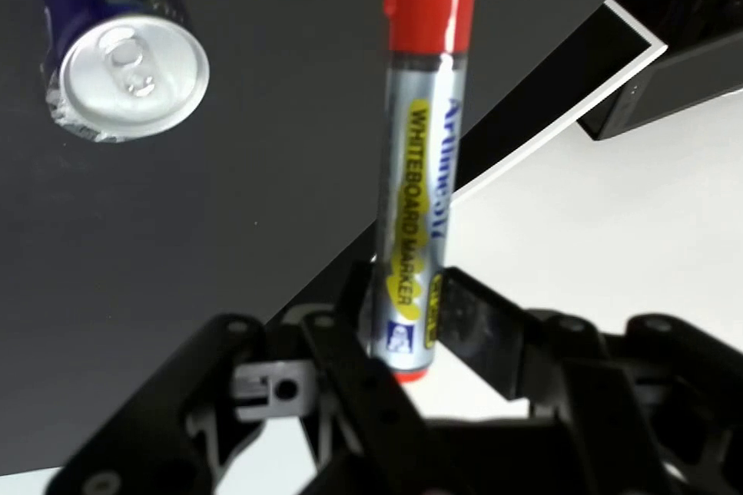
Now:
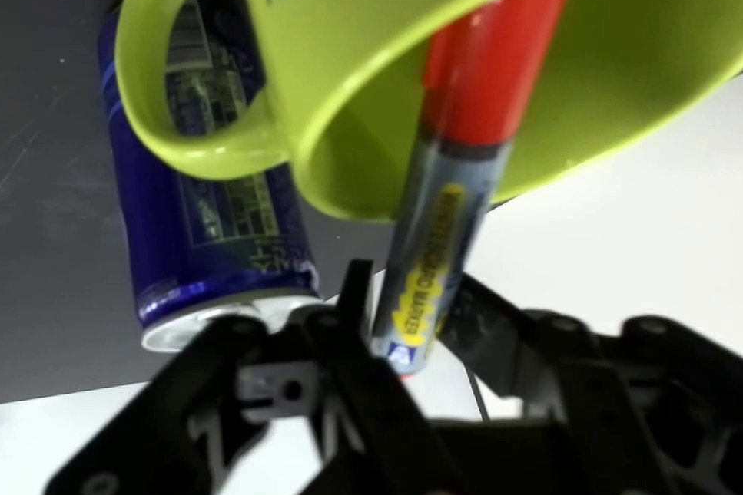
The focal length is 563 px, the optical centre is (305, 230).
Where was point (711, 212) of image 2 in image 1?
[613, 258]
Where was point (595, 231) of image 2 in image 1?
[517, 286]
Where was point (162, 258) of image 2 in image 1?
[77, 13]
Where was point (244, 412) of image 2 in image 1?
on the gripper
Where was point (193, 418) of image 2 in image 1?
on the gripper
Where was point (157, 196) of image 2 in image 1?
out of view
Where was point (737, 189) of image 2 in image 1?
[630, 236]
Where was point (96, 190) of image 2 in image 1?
[28, 124]
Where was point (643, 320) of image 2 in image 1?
on the gripper
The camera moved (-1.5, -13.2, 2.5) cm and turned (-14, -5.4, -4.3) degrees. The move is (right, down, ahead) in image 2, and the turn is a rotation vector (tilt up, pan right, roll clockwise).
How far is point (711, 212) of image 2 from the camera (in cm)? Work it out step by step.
Same point in image 1: (613, 258)
Lens distortion: small
With the camera's turn undone = (613, 258) rotated by (14, 5.4, 4.3) degrees = (693, 144)
Parallax in y = 144 - 212 = -68 px
Pixels from centre = 144 - 230 = -86 px
Depth = (focal length * move down - pixels from centre * move ahead) / parallax = (563 * (-13.2) - (-86) * 2.5) / (-68) = (-7431.6 - (-215)) / (-68) = -7216.6 / (-68) = 106.1 cm
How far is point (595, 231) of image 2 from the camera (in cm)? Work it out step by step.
Same point in image 1: (517, 286)
Lens distortion: small
With the camera's turn undone = (517, 286) rotated by (14, 5.4, 4.3) degrees = (581, 166)
Parallax in y = 166 - 231 = -65 px
Pixels from centre = 166 - 230 = -64 px
Depth = (focal length * move down - pixels from centre * move ahead) / parallax = (563 * (-13.2) - (-64) * 2.5) / (-65) = (-7431.6 - (-160)) / (-65) = -7271.6 / (-65) = 111.9 cm
